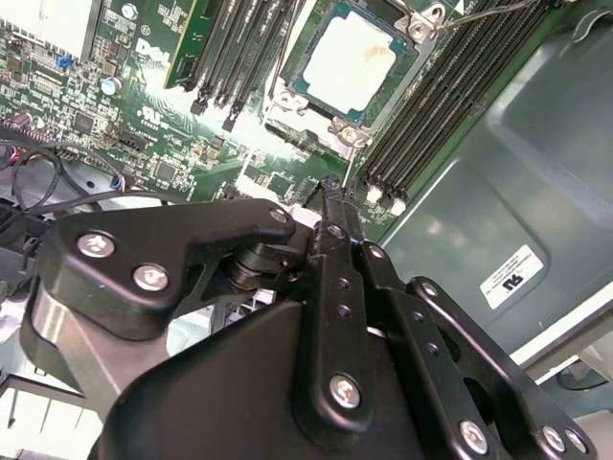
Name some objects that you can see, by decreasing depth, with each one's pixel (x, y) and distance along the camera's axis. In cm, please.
1. black cable: [68, 180]; 26.2 cm
2. black cable: [67, 205]; 25.4 cm
3. black cable: [57, 167]; 25.3 cm
4. black cable: [32, 145]; 24.5 cm
5. green motherboard: [192, 100]; 23.4 cm
6. black RAM slot: [228, 86]; 22.9 cm
7. green RAM module: [199, 23]; 19.1 cm

